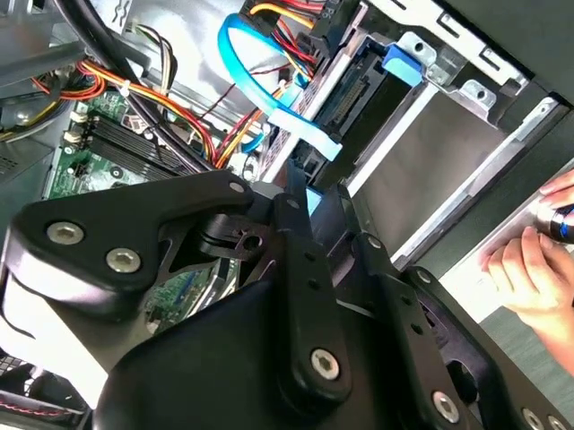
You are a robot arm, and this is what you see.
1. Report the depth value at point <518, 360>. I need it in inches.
73.1 inches
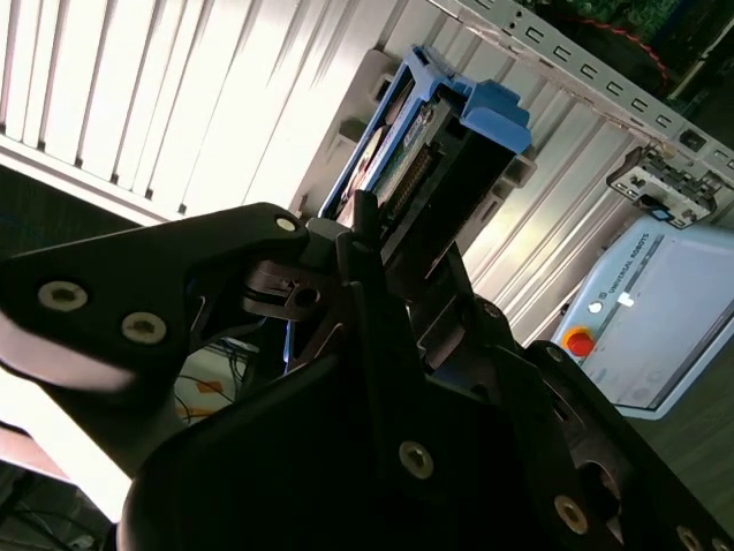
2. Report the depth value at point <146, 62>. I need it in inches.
17.6 inches
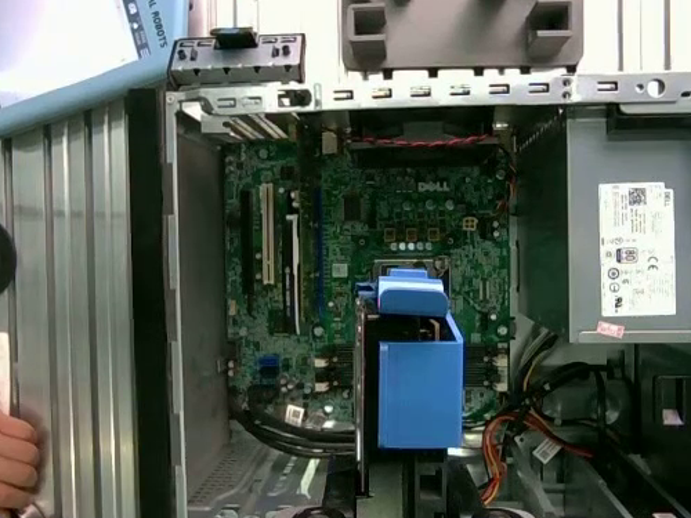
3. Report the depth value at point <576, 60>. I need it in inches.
17.9 inches
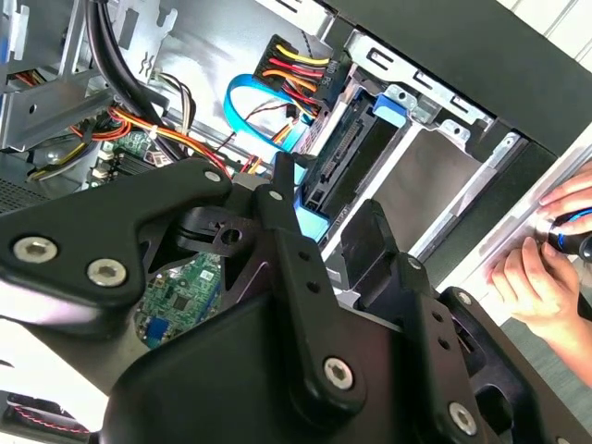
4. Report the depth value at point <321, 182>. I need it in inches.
8.2 inches
